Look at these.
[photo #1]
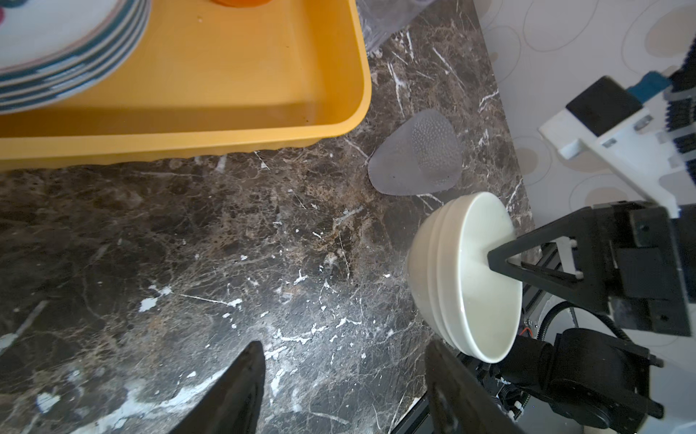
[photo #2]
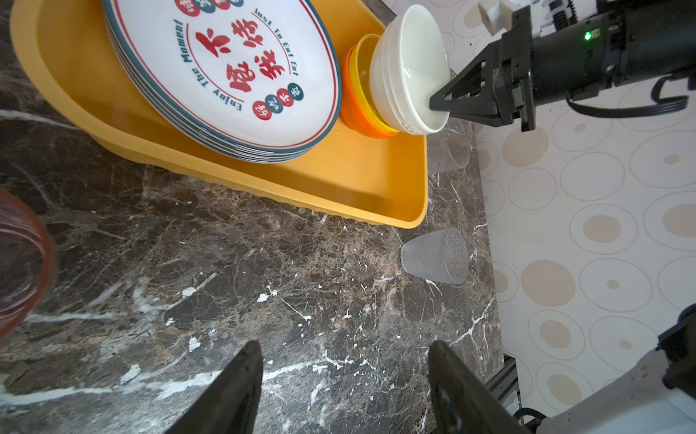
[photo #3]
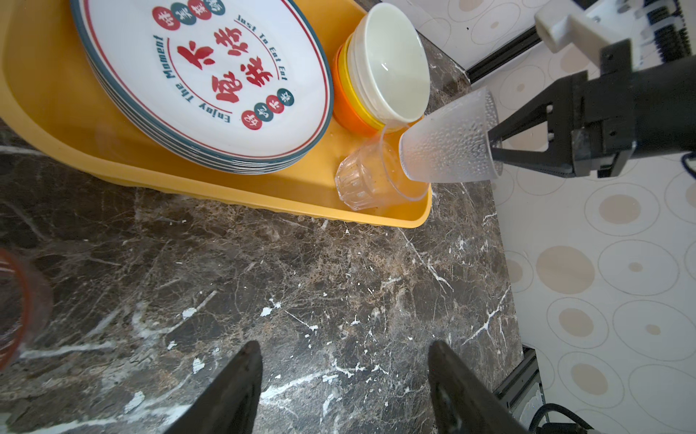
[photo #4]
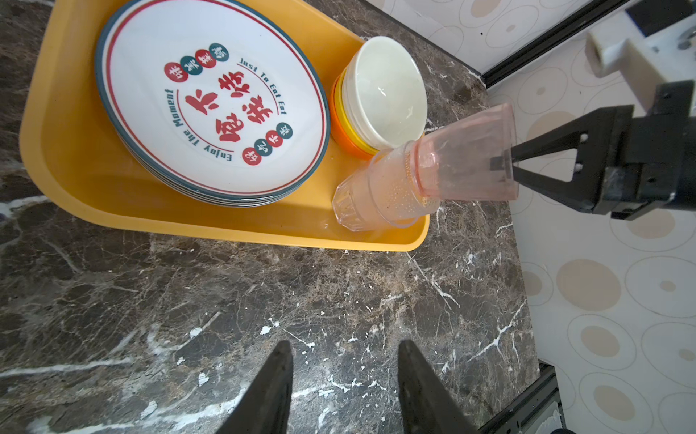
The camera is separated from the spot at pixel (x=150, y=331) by 0.208 m.
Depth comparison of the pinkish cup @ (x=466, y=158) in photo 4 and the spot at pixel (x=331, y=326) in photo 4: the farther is the spot at pixel (x=331, y=326) in photo 4.
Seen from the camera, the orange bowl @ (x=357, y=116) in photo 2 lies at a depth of 0.290 m.
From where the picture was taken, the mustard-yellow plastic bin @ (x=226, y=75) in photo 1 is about 0.212 m away.
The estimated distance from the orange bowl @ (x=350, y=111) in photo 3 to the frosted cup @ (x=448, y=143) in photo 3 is 0.120 m.
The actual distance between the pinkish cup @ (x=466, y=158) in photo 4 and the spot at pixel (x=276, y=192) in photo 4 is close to 0.172 m.
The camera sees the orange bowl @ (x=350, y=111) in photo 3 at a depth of 0.277 m.
